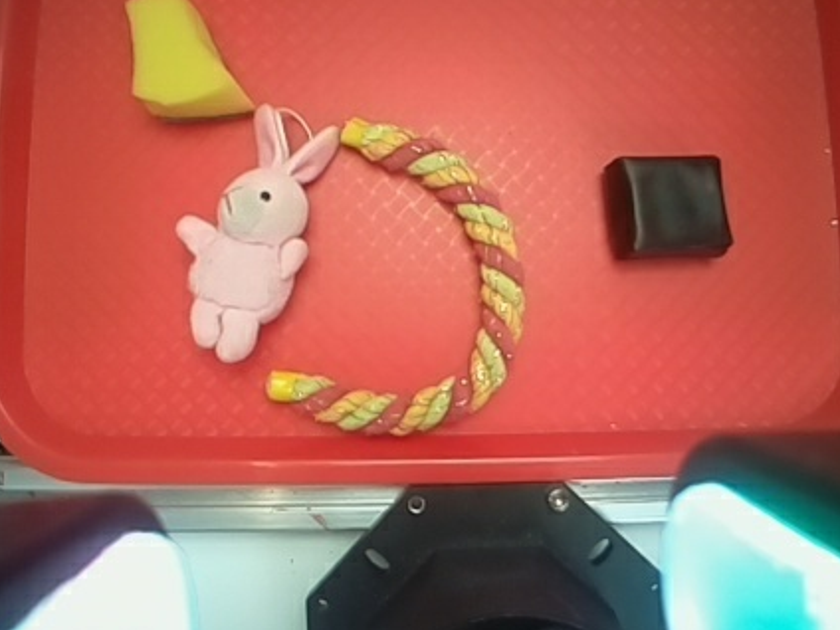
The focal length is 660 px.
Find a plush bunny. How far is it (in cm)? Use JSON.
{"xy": [246, 238], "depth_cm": 25.9}
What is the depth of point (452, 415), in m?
0.27
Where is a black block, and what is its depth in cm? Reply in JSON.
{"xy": [666, 207], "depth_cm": 27.2}
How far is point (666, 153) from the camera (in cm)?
29.7
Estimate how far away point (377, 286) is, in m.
0.29
